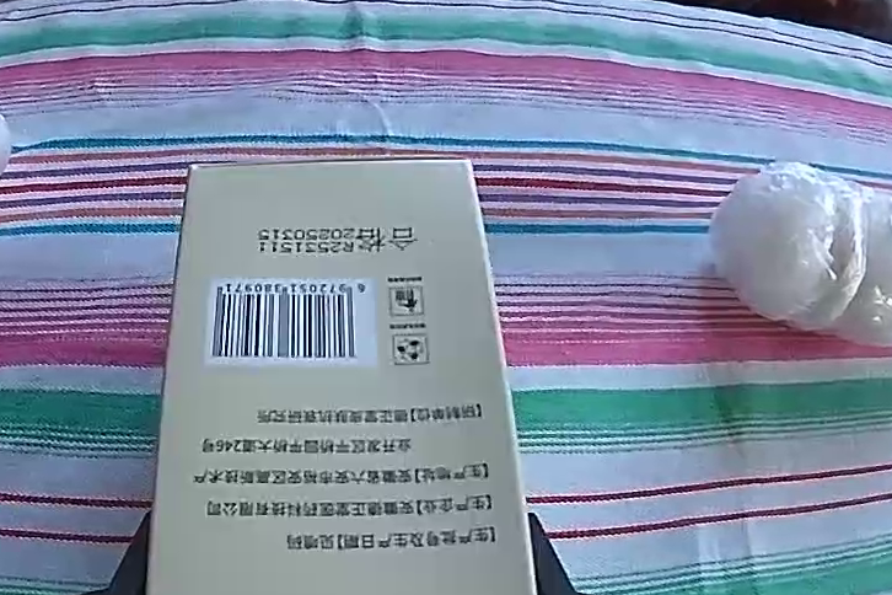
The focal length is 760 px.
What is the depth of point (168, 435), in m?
0.102
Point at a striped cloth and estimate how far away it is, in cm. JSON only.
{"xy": [848, 455], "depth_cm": 15.5}
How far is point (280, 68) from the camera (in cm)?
22.0
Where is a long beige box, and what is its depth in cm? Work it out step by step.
Location: (338, 455)
Opposite edges: (156, 462), (520, 462)
Apparent span = 520 − 156 = 364 px
Actual span ≈ 4.9 cm
Depth = focal length × actual span / apparent span = 760 × 4.9 / 364 = 10.2 cm
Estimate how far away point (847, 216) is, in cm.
14.6
